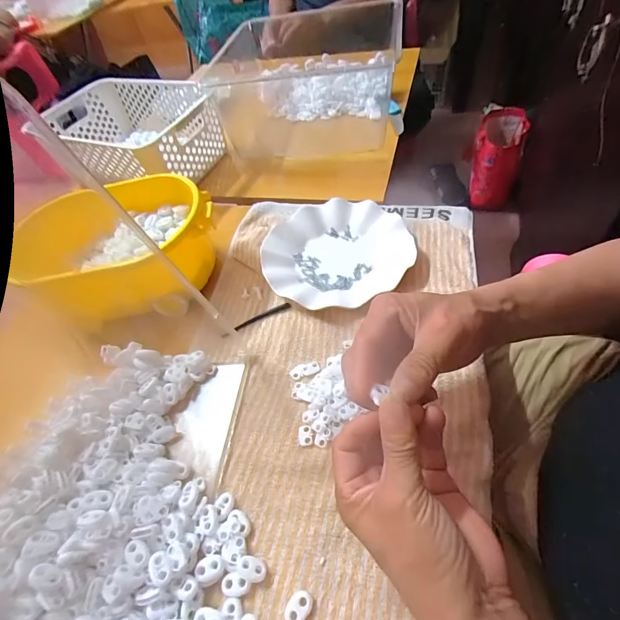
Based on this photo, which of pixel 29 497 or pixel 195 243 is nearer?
pixel 29 497

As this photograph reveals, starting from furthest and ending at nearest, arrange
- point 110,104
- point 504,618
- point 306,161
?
1. point 110,104
2. point 306,161
3. point 504,618

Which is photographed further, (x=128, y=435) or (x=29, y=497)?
(x=128, y=435)

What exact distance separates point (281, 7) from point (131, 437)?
4.355 ft

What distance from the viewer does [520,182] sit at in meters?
1.134

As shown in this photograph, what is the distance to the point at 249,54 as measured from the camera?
3.374 feet

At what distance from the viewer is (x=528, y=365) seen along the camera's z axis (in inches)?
15.39

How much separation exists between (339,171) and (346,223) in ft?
0.532

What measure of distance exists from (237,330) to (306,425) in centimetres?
14.2

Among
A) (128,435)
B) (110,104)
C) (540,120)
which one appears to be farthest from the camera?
(540,120)

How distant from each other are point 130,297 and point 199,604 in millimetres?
307

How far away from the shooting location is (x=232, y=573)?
27.5 centimetres

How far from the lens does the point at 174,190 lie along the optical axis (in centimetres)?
47.7

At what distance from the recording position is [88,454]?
0.318 meters

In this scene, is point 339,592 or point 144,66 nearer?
point 339,592

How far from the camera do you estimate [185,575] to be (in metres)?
0.273

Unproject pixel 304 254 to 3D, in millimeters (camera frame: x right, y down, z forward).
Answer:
(-7, -74, 477)

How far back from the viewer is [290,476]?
1.038 feet

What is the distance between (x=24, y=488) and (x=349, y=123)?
0.704m

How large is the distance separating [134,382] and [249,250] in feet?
0.730

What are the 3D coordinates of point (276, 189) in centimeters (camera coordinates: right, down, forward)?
(-5.7, -20.5, 61.0)

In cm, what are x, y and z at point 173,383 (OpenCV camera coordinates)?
(-14.0, 7.5, 36.9)

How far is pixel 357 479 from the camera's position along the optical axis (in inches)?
9.54
